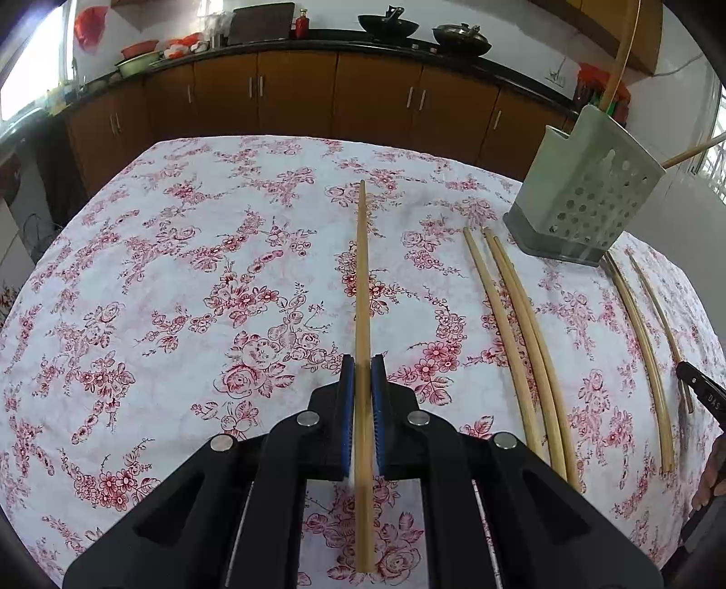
<question>Which sits closer to the camera, the long wooden chopstick located at (x=361, y=281) or the point at (x=325, y=468), in this frame? Return JSON.</question>
<answer>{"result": "point at (x=325, y=468)"}</answer>
<question>Which sits closer to the camera, the point at (x=147, y=325) or the pale green perforated utensil holder located at (x=585, y=199), in this frame? Return JSON.</question>
<answer>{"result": "point at (x=147, y=325)"}</answer>
<question>Which sits closer to the camera, the point at (x=375, y=256) or the point at (x=493, y=443), in this frame? Return JSON.</question>
<answer>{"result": "point at (x=493, y=443)"}</answer>
<question>Which sits closer to the camera, the point at (x=203, y=141) or the point at (x=435, y=235), in this frame? Return JSON.</question>
<answer>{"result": "point at (x=435, y=235)"}</answer>
<question>Tell me the distance from the camera to the point at (x=447, y=382). (Unit: mm) Return JSON.</question>
<answer>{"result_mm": 133}</answer>
<question>How far is the long wooden chopstick located at (x=361, y=281) located from the pale green perforated utensil holder located at (x=585, y=199) in mm? Return JSON.</question>
<answer>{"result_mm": 197}</answer>
<question>What distance is there between the point at (x=375, y=256) and the point at (x=493, y=443) in mm? Return JSON.</question>
<answer>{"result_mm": 140}</answer>
